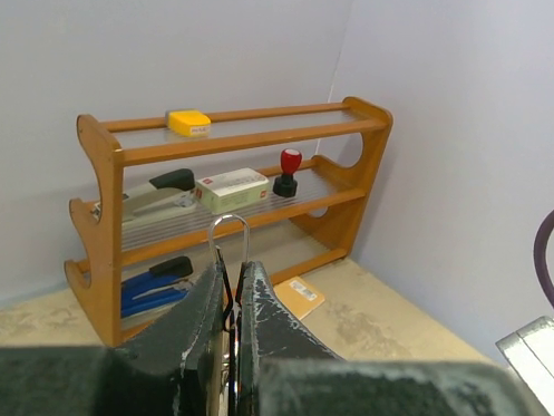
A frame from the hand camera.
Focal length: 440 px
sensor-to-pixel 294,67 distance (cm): 81.1
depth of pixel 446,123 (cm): 73.2
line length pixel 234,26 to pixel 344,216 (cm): 40.4
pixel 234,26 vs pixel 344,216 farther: pixel 344,216
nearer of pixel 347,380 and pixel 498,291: pixel 347,380
